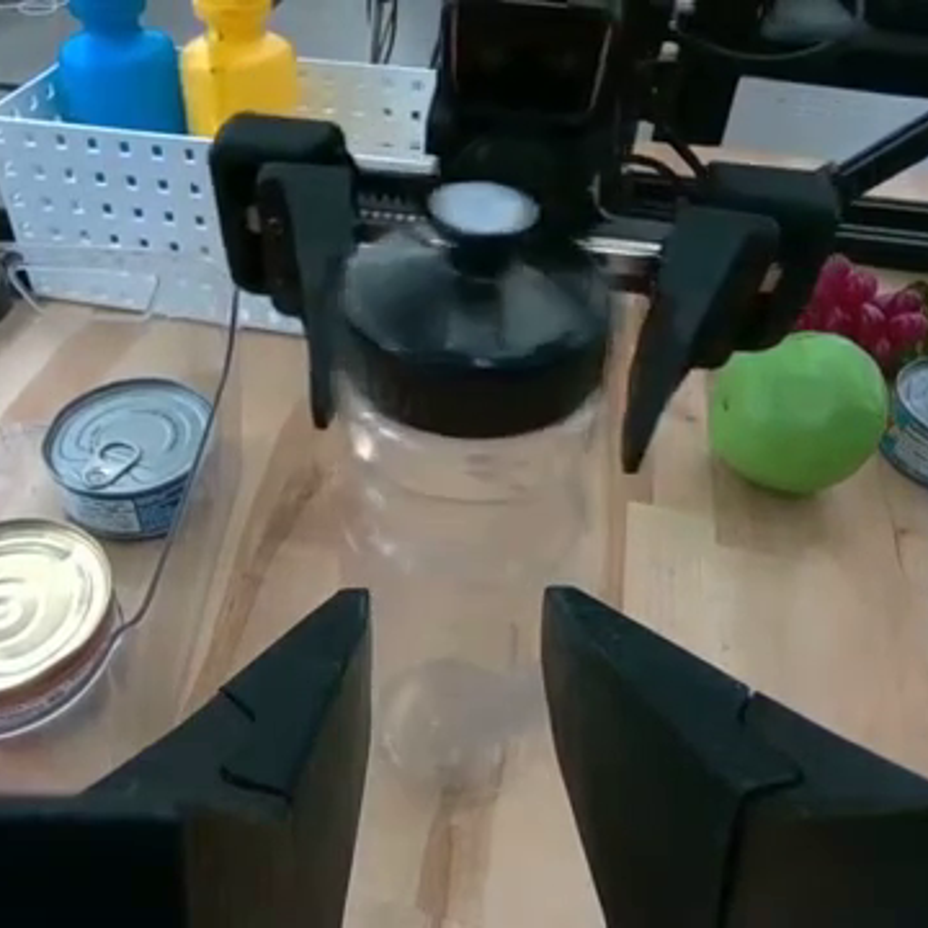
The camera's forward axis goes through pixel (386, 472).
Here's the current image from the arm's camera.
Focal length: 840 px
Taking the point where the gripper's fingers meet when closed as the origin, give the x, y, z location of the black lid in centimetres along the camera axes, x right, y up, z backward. (0.9, 4.5, -7.2)
